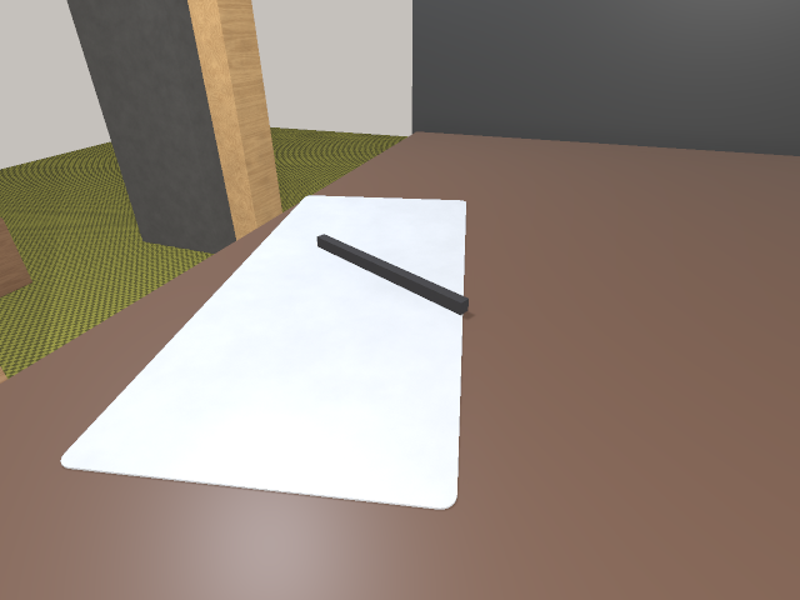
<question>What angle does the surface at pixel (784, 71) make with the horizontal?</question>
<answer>90°.</answer>
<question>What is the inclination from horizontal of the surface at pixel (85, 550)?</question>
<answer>0°.</answer>
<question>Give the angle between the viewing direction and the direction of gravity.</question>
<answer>59°.</answer>
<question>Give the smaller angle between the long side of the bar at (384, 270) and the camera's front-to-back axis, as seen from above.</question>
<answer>44°.</answer>
